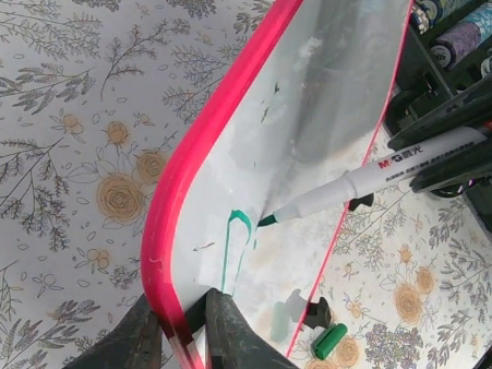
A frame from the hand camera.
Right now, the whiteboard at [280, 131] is 7.0 centimeters from the gripper tips.
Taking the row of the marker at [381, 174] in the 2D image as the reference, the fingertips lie below it.
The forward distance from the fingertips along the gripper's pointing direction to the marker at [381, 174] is 4.0 centimeters.
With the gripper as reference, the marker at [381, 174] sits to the right.
